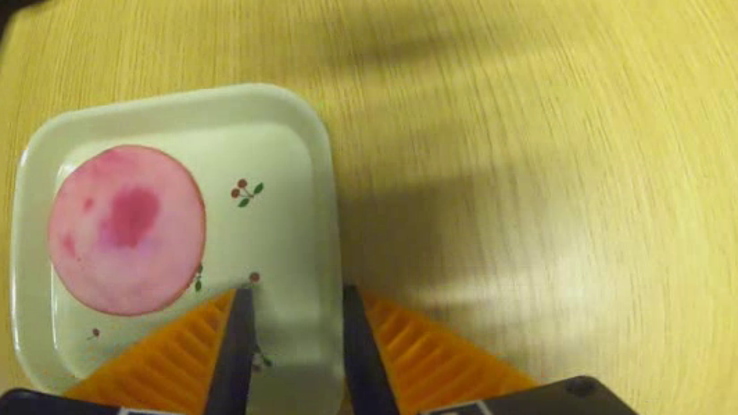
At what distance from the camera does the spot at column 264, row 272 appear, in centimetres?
The spot at column 264, row 272 sits about 16.9 cm away.
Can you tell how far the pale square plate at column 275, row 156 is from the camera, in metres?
The pale square plate at column 275, row 156 sits about 0.175 m away.
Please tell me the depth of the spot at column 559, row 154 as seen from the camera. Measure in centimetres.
I'd say 16.4 cm.
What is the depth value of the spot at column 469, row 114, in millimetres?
That's 170 mm.
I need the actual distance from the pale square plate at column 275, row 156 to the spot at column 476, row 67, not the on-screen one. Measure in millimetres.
I get 91 mm.
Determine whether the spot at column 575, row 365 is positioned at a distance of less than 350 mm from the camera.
yes
